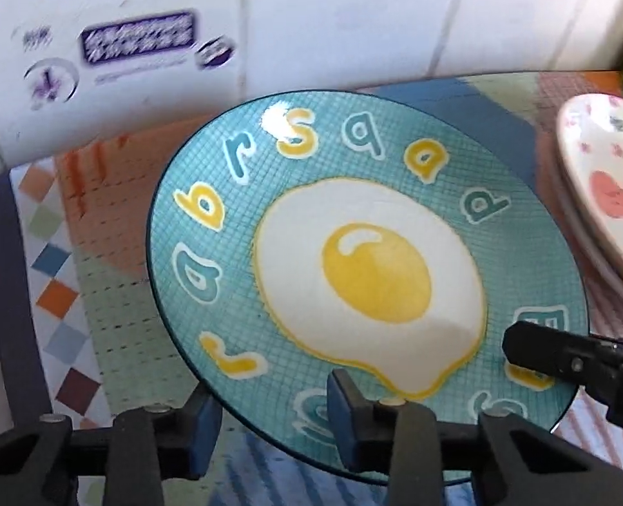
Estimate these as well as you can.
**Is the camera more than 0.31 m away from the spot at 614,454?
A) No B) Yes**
A

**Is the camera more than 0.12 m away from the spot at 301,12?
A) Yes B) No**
A

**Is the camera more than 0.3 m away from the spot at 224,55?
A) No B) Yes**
A

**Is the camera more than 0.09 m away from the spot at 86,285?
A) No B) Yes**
B

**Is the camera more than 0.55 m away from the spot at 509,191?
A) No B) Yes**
A

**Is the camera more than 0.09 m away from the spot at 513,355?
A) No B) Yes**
B

